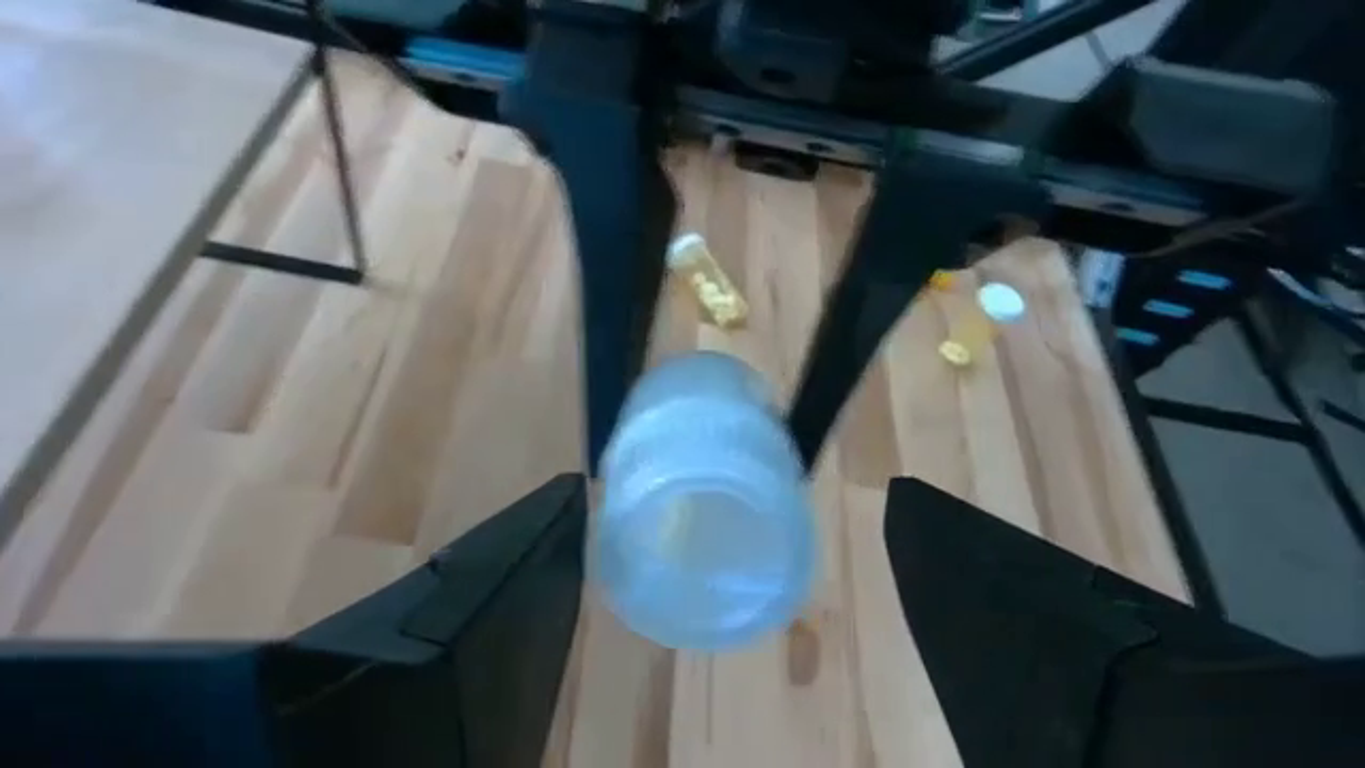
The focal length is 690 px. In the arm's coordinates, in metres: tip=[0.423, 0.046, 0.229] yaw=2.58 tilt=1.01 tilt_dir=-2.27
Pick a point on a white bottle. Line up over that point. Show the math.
White bottle: pixel (704, 536)
Going straight down, the gripper lands at: (750, 510)
Offset right in the picture: about -0.008 m
Offset up in the picture: about -0.008 m
Picture right, in the arm's axes = (cos(yaw), sin(yaw)) = (cos(2.58), sin(2.58)) = (-0.846, 0.533)
Picture up, in the arm's axes = (-sin(yaw), cos(yaw)) = (-0.533, -0.846)
Move = offset right * picture right + offset up * picture up = -0.008 * (-0.846, 0.533) + (-0.008) * (-0.533, -0.846) = (0.011, 0.003) m
Target = tip + move = (0.423, 0.046) + (0.011, 0.003) = (0.434, 0.049) m
Length of the move = sqrt(0.011^2 + 0.003^2) = 0.011 m
Lined up before moving (within 0.02 m)? 0.011 < 0.02, so yes
